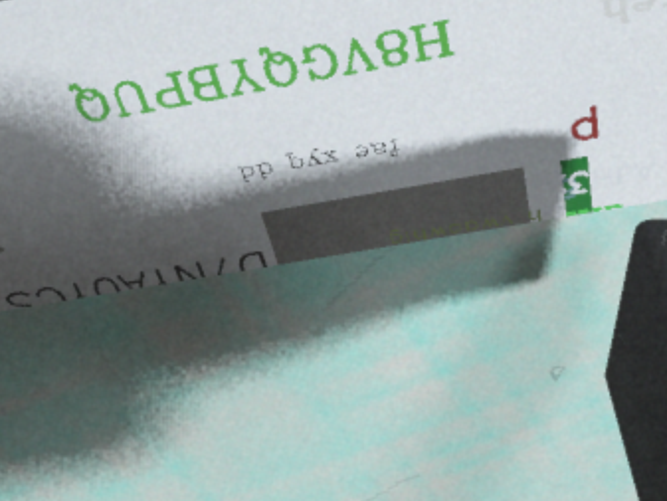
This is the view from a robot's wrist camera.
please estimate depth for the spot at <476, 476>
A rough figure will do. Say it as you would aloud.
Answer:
fifteen centimetres
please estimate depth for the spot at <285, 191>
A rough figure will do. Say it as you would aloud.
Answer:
eleven centimetres
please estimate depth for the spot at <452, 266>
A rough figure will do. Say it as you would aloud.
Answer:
twelve centimetres
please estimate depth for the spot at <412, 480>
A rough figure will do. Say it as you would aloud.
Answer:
fifteen centimetres
